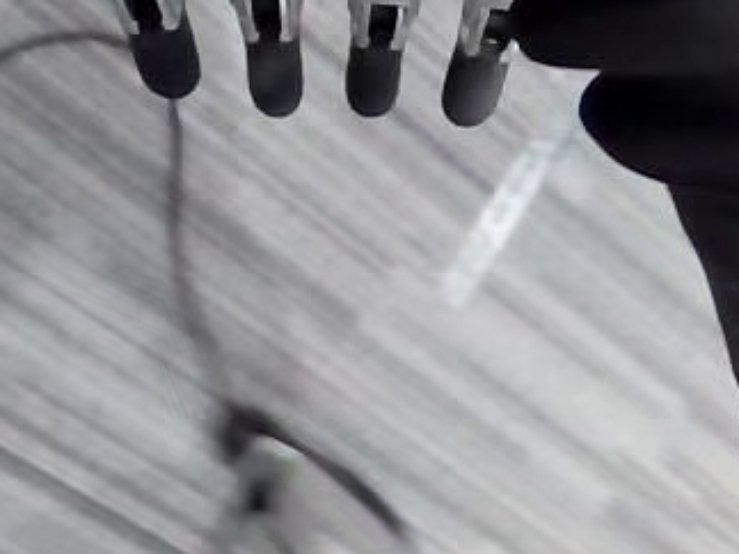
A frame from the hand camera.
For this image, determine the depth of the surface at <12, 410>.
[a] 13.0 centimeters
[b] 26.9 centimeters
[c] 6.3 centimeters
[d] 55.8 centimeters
[d] 55.8 centimeters

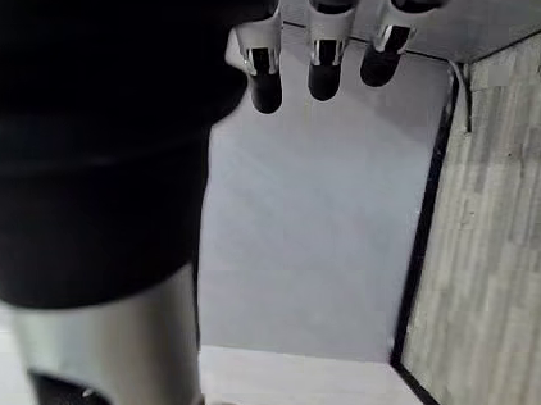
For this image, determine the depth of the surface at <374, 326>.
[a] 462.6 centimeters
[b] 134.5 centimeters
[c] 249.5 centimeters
[b] 134.5 centimeters

